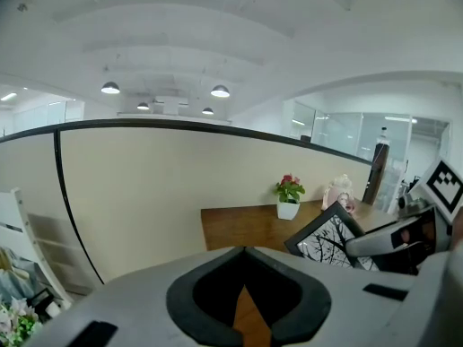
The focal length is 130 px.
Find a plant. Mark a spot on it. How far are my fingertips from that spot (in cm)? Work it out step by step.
Where the fingertips would meet: pixel (250, 243), depth ≈ 11.0 cm
Plant: pixel (288, 189), depth ≈ 42.6 cm
Ahead = object depth - fingertip depth = 42.6 - 11.0 = 31.6 cm
Right of the fingertips ≈ 14.7 cm
Down from the fingertips ≈ -2.8 cm
Total distance = √(ahead² + right² + down²) = √(31.6² + 14.7² + (-2.8)²) = 35.0 cm
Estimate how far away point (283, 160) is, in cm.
51.2
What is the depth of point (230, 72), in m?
3.520
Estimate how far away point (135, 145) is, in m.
0.319
